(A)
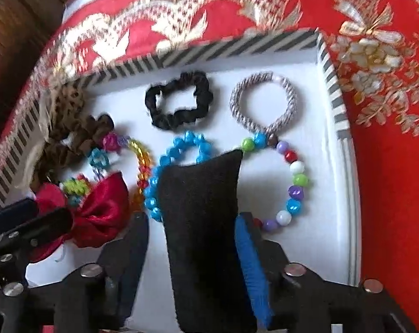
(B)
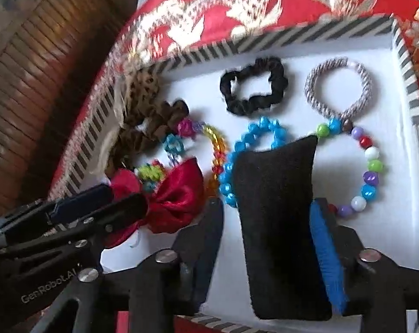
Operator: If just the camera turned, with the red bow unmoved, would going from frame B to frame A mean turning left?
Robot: No.
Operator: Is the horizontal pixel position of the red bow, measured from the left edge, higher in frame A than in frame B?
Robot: No.
